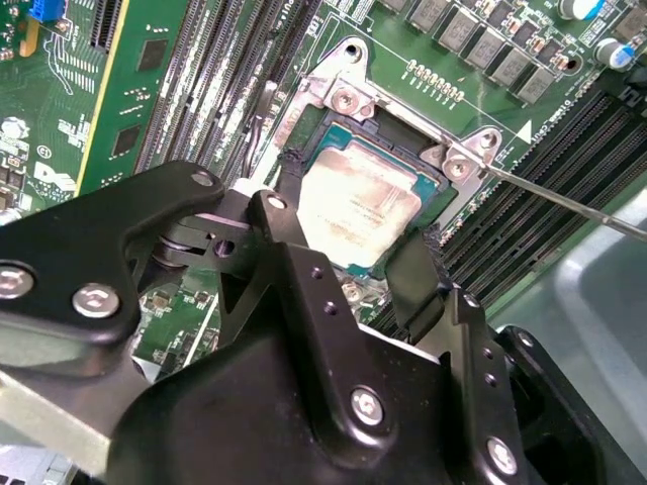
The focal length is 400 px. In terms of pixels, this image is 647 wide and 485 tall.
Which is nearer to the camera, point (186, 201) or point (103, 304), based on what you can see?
point (103, 304)

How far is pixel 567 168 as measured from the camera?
5.55 inches

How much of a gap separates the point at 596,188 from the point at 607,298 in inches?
1.62

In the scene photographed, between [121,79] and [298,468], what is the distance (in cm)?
10.4

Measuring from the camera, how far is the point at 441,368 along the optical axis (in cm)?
9.0

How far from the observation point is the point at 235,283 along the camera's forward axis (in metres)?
0.110

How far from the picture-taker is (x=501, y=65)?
12.0 centimetres

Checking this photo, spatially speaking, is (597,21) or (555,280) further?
(555,280)

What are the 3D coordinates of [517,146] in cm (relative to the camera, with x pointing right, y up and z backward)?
(6.9, 3.3, -14.1)

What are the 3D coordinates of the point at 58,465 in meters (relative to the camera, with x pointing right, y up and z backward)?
(-0.144, -0.123, -0.217)

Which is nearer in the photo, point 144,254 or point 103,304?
point 103,304

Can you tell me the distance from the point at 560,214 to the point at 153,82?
153 mm

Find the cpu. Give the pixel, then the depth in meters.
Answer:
(359, 208), 0.149 meters

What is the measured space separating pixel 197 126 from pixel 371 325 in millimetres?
119

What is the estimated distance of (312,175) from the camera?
0.141 meters

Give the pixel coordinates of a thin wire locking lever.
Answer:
(565, 201)

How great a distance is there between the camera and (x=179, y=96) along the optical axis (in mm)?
133

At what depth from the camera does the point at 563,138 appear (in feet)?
0.438

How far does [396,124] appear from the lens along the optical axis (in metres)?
0.137
